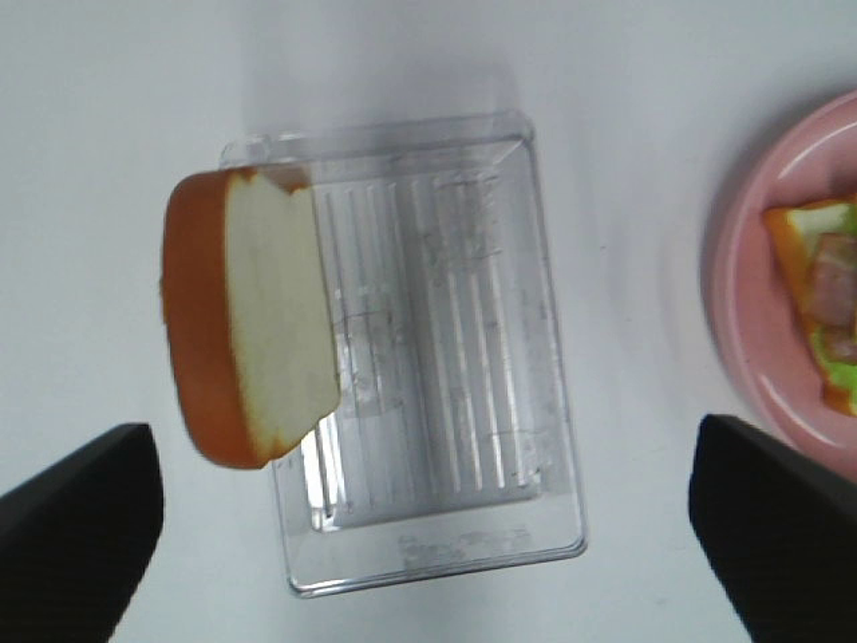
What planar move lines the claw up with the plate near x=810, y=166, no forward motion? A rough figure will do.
right: 20 centimetres; up: 1 centimetre

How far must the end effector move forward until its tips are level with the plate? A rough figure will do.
23 centimetres

